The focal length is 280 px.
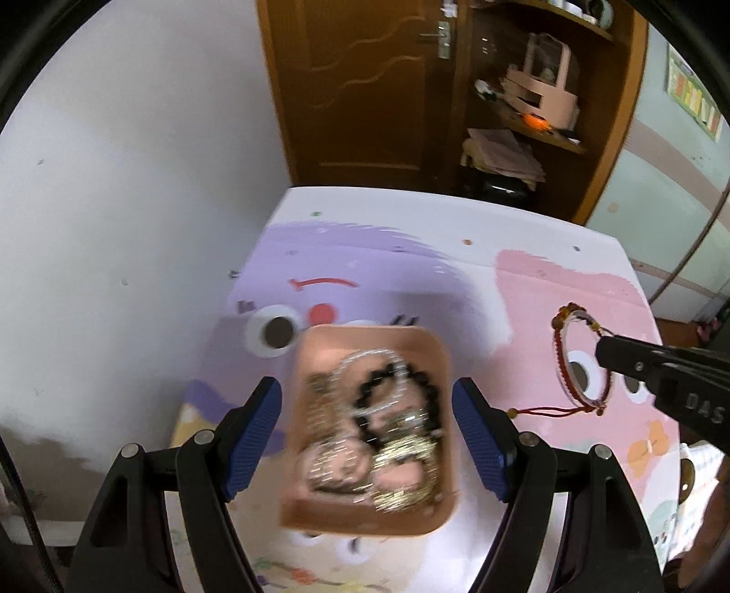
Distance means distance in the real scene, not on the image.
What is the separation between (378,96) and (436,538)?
144.8cm

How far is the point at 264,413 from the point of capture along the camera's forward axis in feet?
0.312

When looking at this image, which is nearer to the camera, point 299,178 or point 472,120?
point 472,120

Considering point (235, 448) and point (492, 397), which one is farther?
point (492, 397)

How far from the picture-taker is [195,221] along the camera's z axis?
775 mm

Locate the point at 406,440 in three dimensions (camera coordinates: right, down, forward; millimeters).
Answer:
(35, 106, 209)

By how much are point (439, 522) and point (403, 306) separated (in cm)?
22.3

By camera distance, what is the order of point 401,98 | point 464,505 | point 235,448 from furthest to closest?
point 401,98
point 464,505
point 235,448

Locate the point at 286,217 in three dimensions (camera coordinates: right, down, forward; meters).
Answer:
(-0.120, -0.145, 0.413)

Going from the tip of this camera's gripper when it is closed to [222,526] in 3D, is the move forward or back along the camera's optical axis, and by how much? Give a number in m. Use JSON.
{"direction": "back", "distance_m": 0.088}

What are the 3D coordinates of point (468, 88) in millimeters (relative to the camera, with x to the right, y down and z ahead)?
(464, -974, 889)

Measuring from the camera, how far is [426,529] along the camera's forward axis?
155 millimetres

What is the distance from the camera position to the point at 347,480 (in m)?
0.211

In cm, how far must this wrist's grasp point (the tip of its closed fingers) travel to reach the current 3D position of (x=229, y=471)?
7.7

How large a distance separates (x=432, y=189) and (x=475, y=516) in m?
1.522

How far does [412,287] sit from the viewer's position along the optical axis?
32.7 cm

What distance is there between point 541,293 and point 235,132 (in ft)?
3.718

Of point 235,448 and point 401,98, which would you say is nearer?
point 235,448

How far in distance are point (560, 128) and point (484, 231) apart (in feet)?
2.182

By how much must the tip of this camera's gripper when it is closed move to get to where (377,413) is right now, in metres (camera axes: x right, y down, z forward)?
(0.013, 0.059, 0.114)

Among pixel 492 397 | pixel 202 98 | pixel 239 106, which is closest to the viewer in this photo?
pixel 492 397

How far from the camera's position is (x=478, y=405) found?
3.58 inches

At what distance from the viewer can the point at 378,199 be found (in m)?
0.428

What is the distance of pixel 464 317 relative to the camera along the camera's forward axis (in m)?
0.301

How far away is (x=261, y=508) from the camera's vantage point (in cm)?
19.5

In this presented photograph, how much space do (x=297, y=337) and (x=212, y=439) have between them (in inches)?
8.88

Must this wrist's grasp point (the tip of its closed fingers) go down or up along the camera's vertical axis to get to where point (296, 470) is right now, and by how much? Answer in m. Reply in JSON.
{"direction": "down", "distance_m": 0.097}
